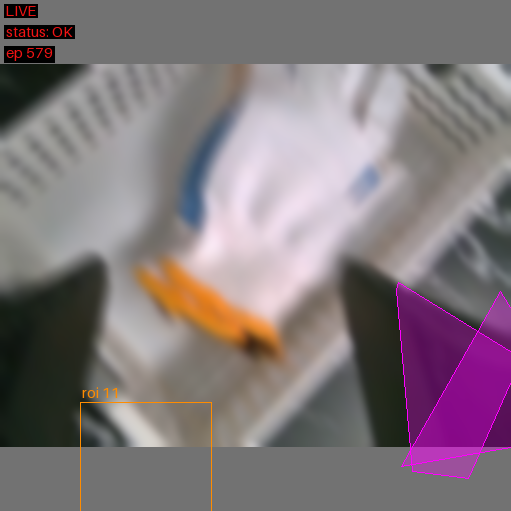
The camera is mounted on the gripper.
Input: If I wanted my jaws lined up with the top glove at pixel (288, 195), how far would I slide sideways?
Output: 1.5 inches right
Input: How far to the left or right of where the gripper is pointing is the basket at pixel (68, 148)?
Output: 4.0 inches left
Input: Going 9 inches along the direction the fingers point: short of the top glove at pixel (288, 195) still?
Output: nope
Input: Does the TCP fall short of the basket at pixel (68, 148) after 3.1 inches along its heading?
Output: yep
